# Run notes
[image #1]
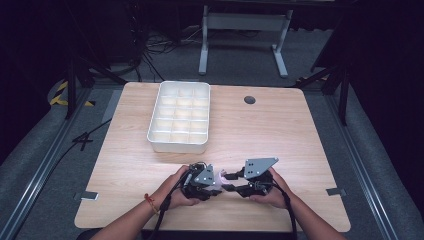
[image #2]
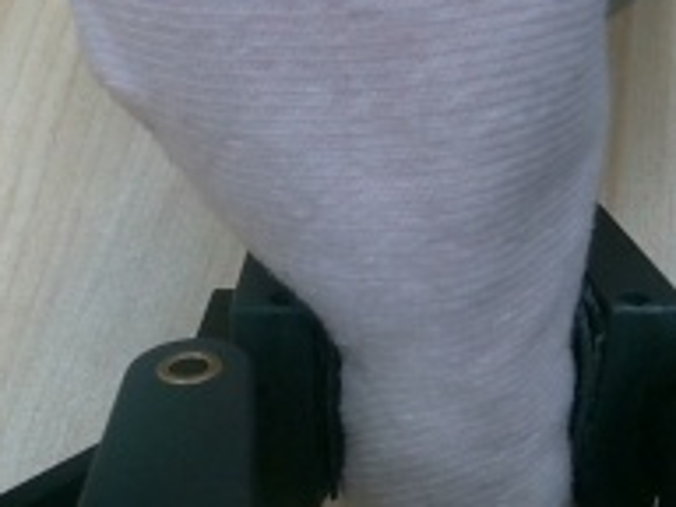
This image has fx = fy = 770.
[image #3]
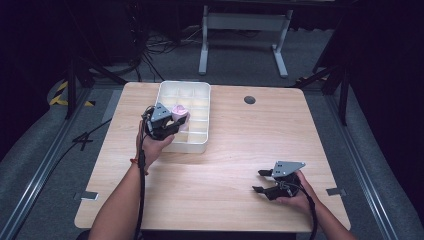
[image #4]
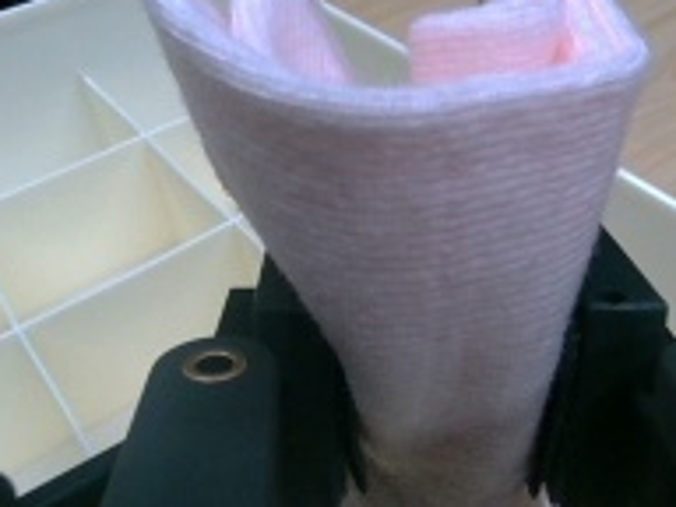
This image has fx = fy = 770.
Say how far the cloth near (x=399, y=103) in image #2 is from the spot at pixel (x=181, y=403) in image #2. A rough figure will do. 33 millimetres
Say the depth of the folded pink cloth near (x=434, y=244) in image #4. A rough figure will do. 67 millimetres
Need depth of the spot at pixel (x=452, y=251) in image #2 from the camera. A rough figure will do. 67 millimetres
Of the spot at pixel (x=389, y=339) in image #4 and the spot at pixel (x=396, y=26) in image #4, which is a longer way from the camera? the spot at pixel (x=396, y=26) in image #4
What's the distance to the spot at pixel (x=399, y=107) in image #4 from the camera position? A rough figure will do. 60 millimetres
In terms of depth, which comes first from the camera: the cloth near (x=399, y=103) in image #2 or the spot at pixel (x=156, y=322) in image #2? the cloth near (x=399, y=103) in image #2
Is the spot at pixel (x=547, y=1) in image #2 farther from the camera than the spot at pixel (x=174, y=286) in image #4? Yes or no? no
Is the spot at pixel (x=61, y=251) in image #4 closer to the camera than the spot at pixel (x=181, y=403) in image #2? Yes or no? no
